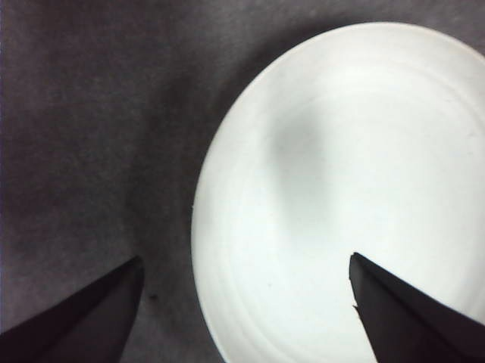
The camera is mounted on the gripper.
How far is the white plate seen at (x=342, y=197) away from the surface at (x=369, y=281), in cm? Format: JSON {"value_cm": 9.0}
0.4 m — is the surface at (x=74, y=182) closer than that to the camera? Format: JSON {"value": true}
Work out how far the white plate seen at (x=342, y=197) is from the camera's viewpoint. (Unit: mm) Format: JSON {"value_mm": 189}
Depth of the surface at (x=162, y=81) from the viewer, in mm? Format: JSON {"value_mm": 170}
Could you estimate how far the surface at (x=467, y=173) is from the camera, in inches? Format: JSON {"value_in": 7.8}
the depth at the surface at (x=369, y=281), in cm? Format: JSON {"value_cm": 10.2}
